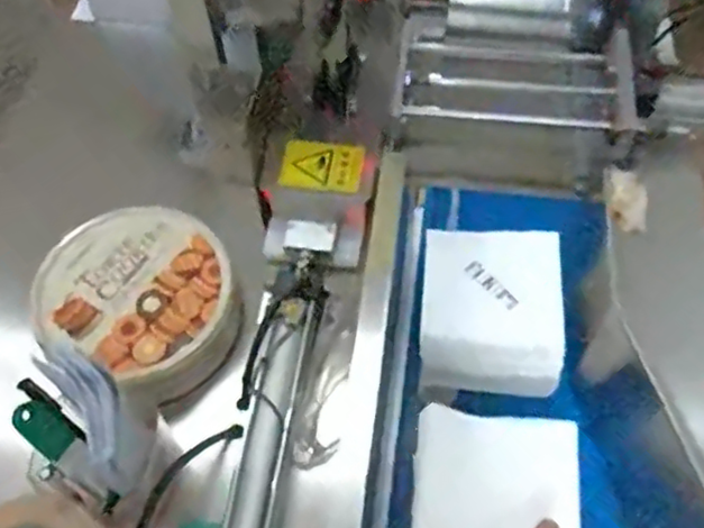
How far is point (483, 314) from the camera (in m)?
0.580
